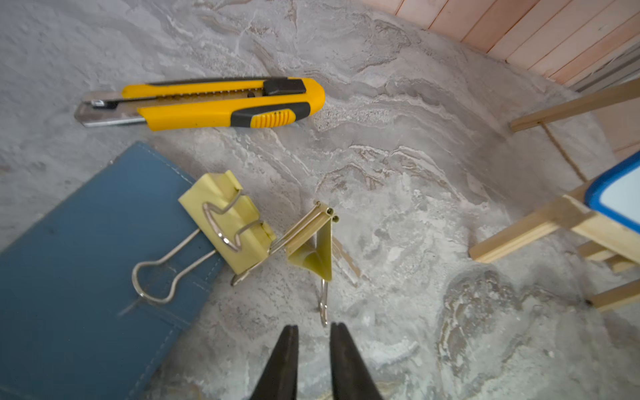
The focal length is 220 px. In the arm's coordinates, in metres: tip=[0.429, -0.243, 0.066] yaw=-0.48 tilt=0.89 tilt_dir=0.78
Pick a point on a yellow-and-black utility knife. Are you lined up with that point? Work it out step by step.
Yellow-and-black utility knife: pixel (227, 102)
Spot straight below the gripper: (286, 320)
Error right in the image ≈ -0.049 m
Error up in the image ≈ 0.125 m
Image right, in the arm's axes = (cos(yaw), sin(yaw)) = (cos(-0.48), sin(-0.48)) = (0.887, -0.462)
Image up, in the arm's axes = (-sin(yaw), cos(yaw)) = (0.462, 0.887)
Move = error right · image right + error up · image up = -0.049 · (0.887, -0.462) + 0.125 · (0.462, 0.887) = (0.014, 0.134) m
Goal = tip + move = (0.429, -0.243) + (0.014, 0.134) = (0.443, -0.109) m
Length of the move = √(0.014² + 0.134²) = 0.135 m
Lined up (within 0.02 m)? 0.135 ≥ 0.02, so no
